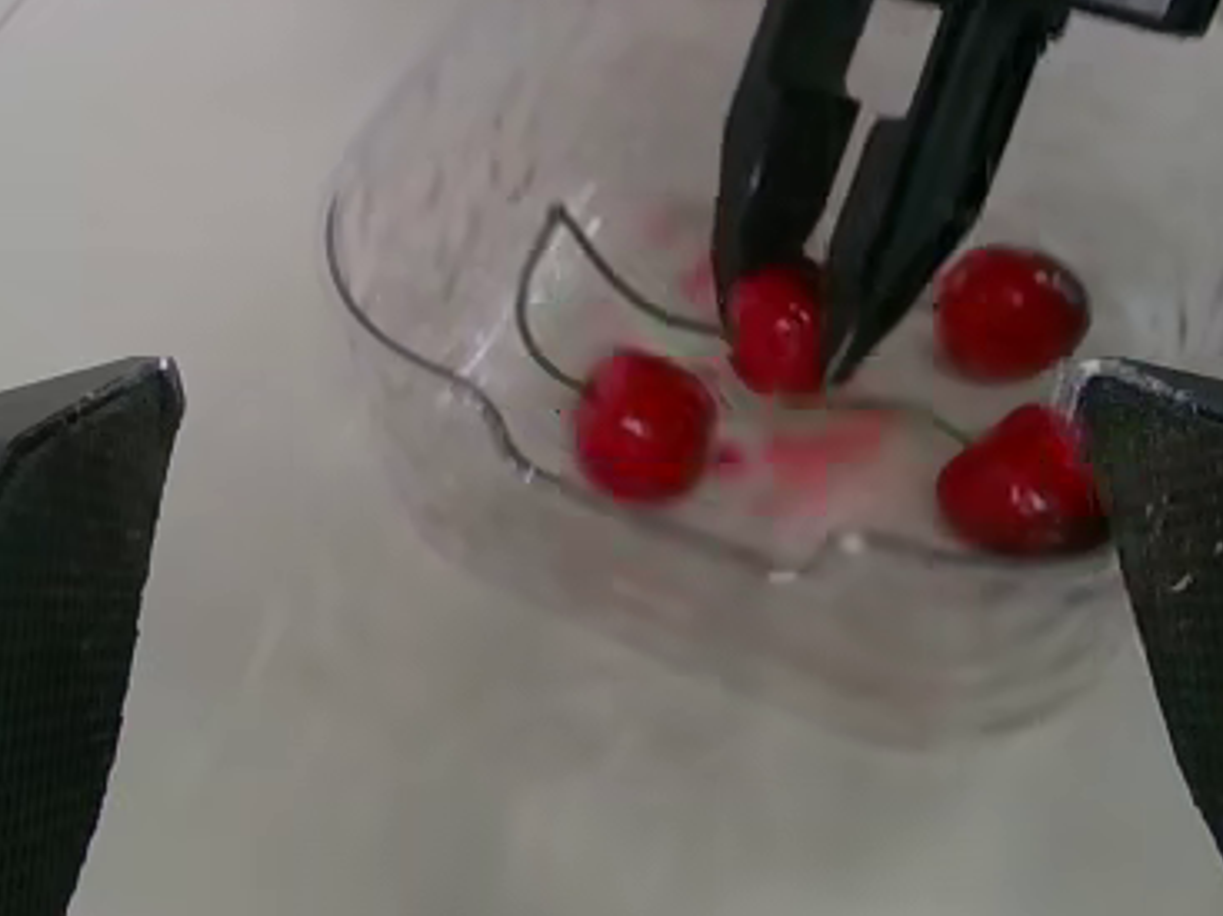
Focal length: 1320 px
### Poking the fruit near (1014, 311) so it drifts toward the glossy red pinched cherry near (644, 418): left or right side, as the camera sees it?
right

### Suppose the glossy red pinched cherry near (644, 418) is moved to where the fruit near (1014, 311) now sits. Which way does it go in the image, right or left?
right

